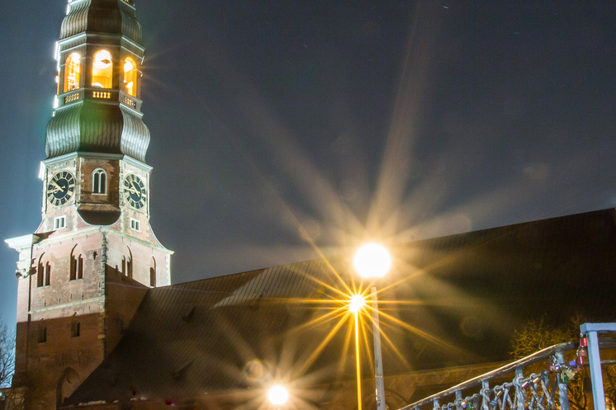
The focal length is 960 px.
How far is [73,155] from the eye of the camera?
54.7 m

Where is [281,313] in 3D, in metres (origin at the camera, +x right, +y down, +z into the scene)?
(-1.37, 5.46, 49.06)

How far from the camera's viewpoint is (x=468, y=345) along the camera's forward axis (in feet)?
132

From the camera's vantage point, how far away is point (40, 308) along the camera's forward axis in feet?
175

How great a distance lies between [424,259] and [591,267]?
331 inches

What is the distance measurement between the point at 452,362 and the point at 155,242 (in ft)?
78.6

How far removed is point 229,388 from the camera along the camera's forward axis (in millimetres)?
44843

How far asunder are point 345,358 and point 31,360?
19262 mm

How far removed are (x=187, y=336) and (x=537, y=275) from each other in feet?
60.0

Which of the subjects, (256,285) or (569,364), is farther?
(256,285)

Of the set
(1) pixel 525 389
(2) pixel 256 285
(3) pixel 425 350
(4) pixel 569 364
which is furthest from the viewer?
(2) pixel 256 285

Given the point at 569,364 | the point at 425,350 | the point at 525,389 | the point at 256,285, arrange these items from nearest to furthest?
1. the point at 569,364
2. the point at 525,389
3. the point at 425,350
4. the point at 256,285

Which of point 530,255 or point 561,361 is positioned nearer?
point 561,361

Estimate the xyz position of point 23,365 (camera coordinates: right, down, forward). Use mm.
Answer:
(-15847, 9001, 52630)

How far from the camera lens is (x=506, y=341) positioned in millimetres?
39504

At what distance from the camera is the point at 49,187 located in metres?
55.5

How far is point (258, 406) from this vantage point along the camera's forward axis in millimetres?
43792

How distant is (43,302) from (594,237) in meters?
29.4

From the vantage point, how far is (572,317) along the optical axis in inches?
1529

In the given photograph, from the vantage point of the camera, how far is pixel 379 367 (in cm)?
1694

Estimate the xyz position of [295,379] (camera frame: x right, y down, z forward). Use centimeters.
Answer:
(-63, 776, 4345)

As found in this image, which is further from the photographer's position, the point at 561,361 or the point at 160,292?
the point at 160,292

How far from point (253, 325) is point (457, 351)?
12.7 metres
